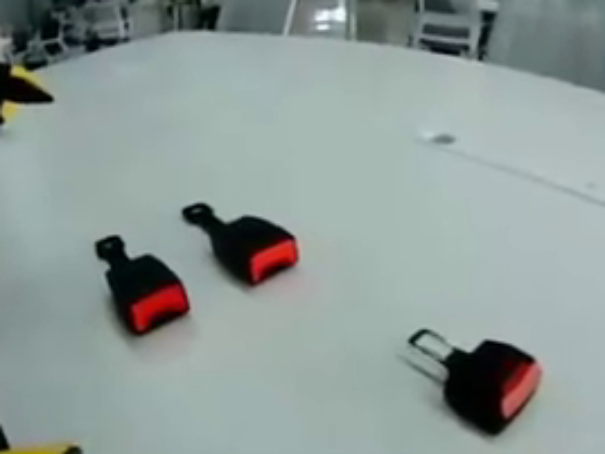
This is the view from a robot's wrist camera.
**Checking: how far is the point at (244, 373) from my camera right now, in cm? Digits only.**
30.1

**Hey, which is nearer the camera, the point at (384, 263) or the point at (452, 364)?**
point at (452, 364)

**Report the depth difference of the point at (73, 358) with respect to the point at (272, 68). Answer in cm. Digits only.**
-75.8

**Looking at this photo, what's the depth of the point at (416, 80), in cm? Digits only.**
95.6

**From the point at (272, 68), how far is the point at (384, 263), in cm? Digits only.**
79.6

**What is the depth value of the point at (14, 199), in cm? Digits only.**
55.2

